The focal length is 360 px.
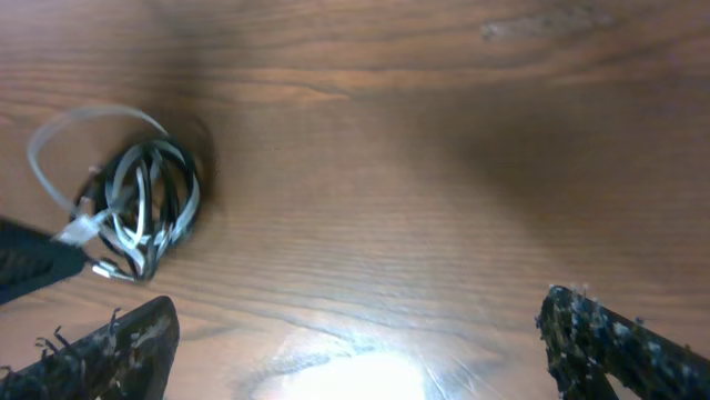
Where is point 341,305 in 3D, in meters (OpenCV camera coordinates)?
(-0.008, 0.075, 0.254)

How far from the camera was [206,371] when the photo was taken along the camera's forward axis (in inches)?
10.81

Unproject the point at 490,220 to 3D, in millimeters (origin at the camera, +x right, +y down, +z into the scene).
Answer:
(91, 15, 236)

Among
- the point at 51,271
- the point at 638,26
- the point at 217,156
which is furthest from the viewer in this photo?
the point at 217,156

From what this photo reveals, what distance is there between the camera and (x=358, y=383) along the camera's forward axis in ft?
0.80

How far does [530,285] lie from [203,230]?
24.5 centimetres

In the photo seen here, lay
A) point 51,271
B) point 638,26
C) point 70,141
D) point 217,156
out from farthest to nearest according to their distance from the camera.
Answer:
1. point 70,141
2. point 217,156
3. point 638,26
4. point 51,271

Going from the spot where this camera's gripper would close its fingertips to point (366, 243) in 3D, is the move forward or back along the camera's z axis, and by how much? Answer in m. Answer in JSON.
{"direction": "forward", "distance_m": 0.161}

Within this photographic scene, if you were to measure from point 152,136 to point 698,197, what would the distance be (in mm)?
403

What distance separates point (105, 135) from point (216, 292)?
0.636 feet

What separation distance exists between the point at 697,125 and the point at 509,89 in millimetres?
108

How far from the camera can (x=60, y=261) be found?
20.2cm

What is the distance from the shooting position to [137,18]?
0.35 metres

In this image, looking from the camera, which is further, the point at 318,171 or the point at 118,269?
the point at 118,269

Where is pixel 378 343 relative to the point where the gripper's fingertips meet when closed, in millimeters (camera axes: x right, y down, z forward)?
(19, 64, 148)

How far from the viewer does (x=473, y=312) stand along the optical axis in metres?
0.23

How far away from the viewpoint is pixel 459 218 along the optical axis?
242 millimetres

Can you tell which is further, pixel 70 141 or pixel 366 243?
pixel 70 141

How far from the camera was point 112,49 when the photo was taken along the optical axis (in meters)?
0.35

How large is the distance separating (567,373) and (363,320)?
0.18 metres

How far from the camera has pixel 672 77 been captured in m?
0.22

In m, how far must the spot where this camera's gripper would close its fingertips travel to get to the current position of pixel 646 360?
0.06

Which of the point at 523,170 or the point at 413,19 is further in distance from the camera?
the point at 413,19

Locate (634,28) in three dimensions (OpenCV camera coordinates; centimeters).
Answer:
(18.2, -11.0, 23.0)

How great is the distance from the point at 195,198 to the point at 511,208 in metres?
0.23

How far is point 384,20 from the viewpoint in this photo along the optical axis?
278 millimetres

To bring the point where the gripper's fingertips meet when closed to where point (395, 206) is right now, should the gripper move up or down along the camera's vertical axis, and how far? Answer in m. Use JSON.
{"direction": "up", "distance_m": 0.029}
